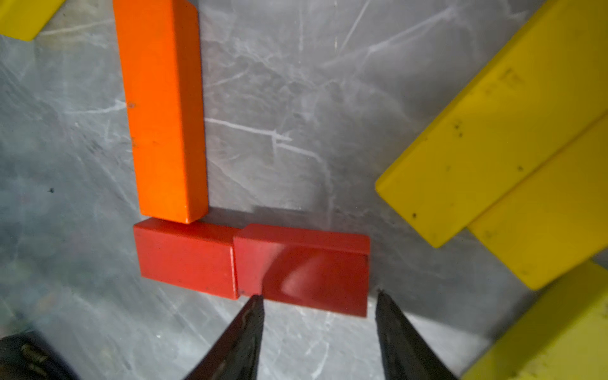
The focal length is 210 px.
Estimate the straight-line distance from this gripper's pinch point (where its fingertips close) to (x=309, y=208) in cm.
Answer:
4.1

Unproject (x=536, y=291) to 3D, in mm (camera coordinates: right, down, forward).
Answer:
(89, 39, 85)

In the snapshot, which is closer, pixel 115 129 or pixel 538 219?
pixel 538 219

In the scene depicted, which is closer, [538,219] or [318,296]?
[538,219]

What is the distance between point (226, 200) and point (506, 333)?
0.138m

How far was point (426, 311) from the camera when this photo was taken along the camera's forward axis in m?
0.098

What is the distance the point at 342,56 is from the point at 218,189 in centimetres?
8.1

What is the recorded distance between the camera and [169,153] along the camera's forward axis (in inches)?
3.71

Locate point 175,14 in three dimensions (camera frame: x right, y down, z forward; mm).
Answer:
(-53, -62, 82)

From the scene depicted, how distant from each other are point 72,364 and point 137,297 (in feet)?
0.402

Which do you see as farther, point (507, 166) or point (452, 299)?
point (452, 299)

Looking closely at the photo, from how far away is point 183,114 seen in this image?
0.090 meters

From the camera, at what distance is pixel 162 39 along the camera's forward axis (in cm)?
8.4

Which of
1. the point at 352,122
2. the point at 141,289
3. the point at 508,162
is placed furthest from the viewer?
the point at 141,289

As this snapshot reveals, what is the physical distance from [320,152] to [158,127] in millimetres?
72

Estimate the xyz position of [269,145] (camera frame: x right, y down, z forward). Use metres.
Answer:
(-0.019, -0.018, 0.098)

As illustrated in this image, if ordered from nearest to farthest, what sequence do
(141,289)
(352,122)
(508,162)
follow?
(508,162)
(352,122)
(141,289)

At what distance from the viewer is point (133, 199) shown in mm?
126

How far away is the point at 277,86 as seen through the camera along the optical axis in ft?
0.301

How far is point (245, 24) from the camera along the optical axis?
89mm

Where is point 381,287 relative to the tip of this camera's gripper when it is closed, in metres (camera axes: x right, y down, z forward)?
(0.032, -0.006, 0.005)

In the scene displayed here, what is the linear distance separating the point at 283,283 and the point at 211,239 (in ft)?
0.126

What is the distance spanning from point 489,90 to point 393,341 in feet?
0.259

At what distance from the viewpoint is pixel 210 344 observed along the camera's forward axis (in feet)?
0.450

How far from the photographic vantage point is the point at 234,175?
10.6 centimetres

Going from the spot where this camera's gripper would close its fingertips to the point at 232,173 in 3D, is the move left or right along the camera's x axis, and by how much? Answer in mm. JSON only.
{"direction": "left", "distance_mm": 40}

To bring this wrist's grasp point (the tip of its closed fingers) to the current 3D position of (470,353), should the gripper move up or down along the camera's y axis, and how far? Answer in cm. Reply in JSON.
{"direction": "down", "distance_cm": 2.0}
